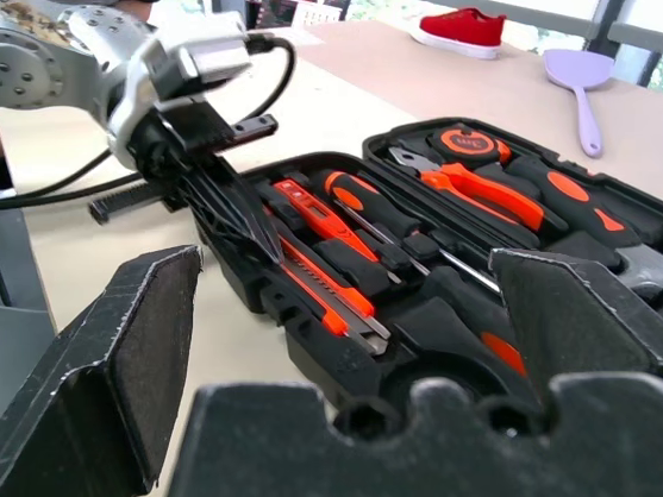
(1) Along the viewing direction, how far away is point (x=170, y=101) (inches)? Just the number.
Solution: 9.5
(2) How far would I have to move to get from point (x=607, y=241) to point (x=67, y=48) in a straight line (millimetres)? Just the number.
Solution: 339
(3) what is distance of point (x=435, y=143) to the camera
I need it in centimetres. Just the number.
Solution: 39.2
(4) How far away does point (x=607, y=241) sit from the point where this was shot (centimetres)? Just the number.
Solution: 29.5
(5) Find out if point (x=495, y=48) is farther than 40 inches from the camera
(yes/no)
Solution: No.
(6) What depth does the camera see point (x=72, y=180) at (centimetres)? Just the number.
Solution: 34.6
